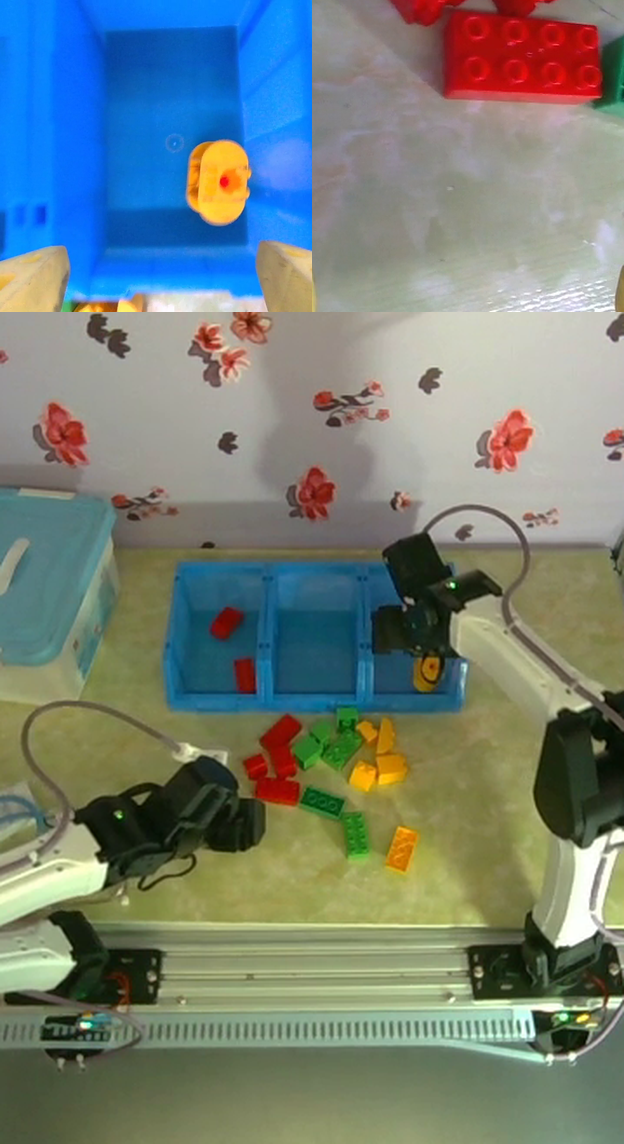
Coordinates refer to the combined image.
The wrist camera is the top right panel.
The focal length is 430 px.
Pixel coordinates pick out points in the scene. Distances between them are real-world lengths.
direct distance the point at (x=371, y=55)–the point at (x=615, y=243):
13.6 cm
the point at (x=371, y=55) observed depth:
17.2 cm
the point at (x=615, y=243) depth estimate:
19.6 cm
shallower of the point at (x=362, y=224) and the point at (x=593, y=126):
The point at (x=362, y=224)
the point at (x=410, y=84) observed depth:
17.6 cm
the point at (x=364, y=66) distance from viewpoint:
17.1 cm
